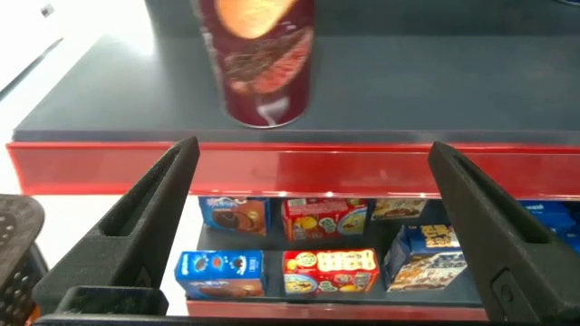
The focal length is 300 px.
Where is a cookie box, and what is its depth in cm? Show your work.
Location: (323, 271)
Opposite edges: (284, 272), (378, 270)
Span in pixels = √((378 − 284)² + (272 − 270)²) = 94 px
True span ≈ 13.3 cm
Depth = focal length × true span ÷ span in pixels = 300 × 13.3 ÷ 94 = 42.4 cm
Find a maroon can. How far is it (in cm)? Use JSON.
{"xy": [256, 31], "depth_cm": 14.0}
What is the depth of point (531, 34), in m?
0.26
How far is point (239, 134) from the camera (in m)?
0.18
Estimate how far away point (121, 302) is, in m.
0.06
